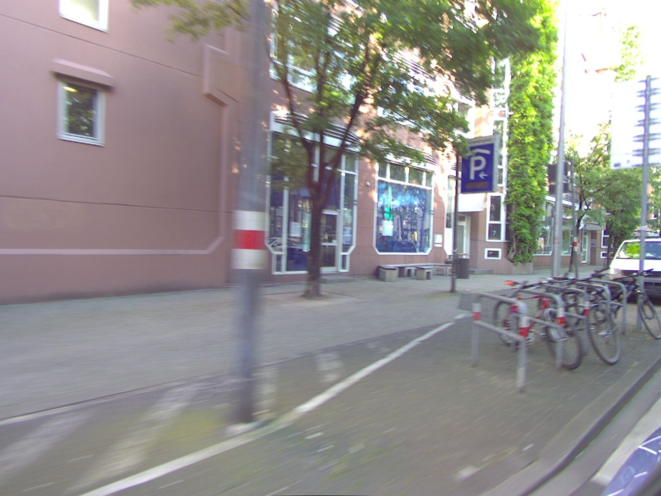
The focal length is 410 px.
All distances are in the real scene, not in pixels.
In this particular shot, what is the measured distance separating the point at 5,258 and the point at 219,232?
482 centimetres

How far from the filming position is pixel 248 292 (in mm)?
10584

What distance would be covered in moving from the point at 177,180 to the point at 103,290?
10.2ft

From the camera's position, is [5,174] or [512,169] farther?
[512,169]

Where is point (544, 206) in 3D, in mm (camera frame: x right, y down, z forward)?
(12236, -2301, 23673)

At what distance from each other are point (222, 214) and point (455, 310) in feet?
21.7

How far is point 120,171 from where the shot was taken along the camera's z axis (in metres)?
9.63

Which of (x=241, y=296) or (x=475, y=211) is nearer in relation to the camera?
(x=241, y=296)

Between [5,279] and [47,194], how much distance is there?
1.86 metres

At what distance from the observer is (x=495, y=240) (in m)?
20.6

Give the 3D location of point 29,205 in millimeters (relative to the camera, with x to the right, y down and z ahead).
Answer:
(-6310, -853, 8453)

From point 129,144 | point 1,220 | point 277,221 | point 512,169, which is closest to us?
point 1,220

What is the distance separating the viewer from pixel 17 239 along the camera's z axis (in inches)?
328

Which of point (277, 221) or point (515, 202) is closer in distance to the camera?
point (277, 221)

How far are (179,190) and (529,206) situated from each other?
1677 cm

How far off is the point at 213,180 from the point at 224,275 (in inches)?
102

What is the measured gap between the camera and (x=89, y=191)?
30.2ft

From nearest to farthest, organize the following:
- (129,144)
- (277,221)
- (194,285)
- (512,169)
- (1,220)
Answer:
(1,220)
(129,144)
(194,285)
(277,221)
(512,169)

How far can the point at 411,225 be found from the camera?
58.8 ft

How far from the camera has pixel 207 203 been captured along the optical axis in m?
11.2

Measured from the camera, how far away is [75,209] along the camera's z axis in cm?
903

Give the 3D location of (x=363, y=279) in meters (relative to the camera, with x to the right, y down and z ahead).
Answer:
(1.17, 1.08, 14.54)

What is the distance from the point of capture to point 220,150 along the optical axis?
11426 millimetres
